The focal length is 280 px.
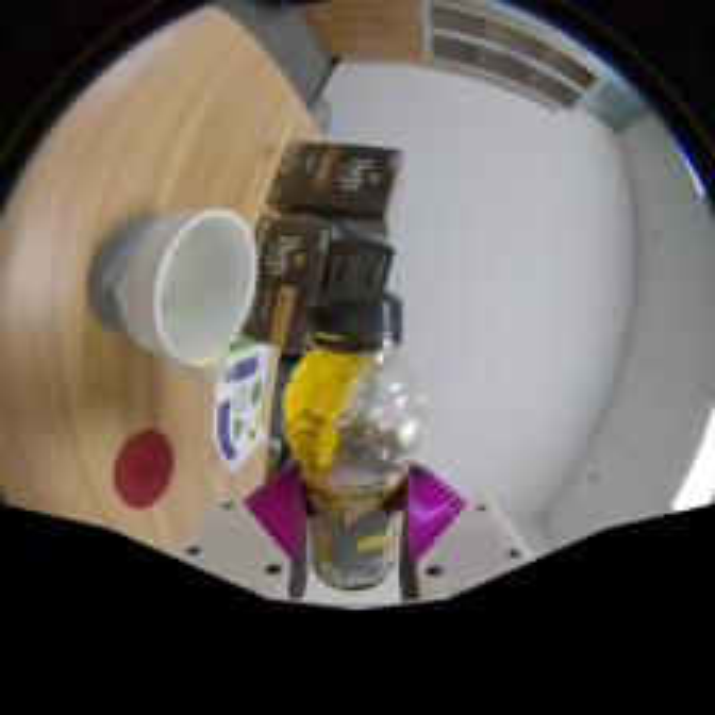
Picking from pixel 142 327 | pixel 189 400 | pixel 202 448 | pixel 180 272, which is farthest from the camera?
pixel 202 448

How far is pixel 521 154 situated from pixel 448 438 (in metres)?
1.898

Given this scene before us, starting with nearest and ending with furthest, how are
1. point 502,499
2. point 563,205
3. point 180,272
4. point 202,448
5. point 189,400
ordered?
point 180,272 → point 189,400 → point 202,448 → point 563,205 → point 502,499

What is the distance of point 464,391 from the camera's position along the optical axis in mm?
1516

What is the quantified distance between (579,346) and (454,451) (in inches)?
41.62

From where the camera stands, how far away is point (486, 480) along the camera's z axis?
63.53 inches

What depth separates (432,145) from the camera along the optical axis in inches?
49.28

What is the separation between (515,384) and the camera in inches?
57.39

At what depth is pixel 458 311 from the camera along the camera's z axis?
1.439m

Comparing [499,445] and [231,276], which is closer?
[231,276]

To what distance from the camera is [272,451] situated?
1.442 meters

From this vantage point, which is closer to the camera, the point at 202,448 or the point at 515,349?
the point at 202,448

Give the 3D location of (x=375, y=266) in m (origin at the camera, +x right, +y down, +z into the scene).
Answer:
(0.017, -0.094, 0.284)

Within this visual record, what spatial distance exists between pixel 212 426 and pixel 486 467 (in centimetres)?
176.2

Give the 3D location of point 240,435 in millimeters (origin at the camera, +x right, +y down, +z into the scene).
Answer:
(-185, 125, 397)

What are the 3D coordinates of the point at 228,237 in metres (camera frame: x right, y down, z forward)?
(-0.081, -0.073, 0.148)

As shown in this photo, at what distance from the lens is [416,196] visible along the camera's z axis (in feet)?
4.411

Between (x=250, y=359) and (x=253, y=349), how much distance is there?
1.5 centimetres

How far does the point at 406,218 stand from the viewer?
1380mm

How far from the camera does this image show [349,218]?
0.306 metres

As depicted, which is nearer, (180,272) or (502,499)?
(180,272)

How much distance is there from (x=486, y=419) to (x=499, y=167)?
1.550 meters

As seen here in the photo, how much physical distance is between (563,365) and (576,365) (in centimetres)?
11.3
